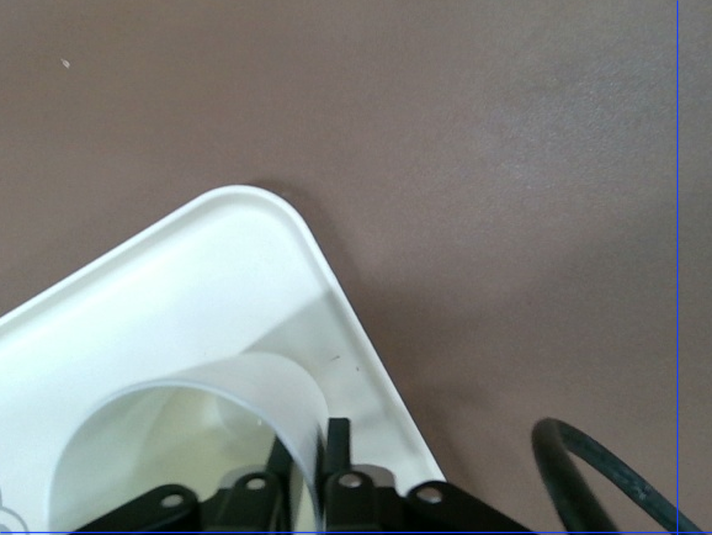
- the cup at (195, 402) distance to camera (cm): 19.5
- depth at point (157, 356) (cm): 20.4
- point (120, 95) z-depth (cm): 21.0
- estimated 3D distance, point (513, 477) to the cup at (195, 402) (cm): 13.7
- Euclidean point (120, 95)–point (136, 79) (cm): 1.0
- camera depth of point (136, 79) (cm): 21.0
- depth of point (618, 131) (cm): 19.1
